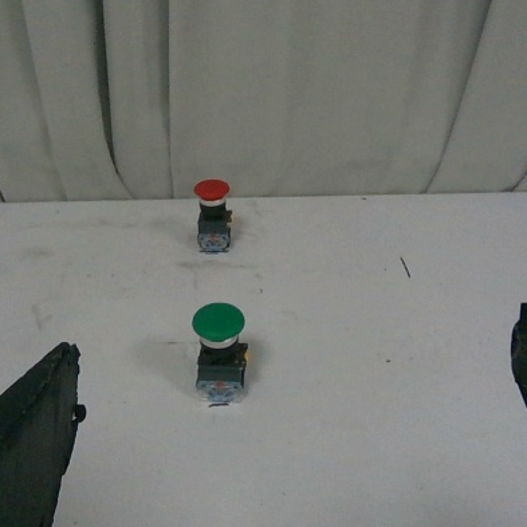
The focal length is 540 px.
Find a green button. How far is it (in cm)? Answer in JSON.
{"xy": [217, 322], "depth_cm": 38.0}
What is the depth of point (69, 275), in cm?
56.4
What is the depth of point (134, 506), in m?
0.346
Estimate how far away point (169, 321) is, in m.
0.499
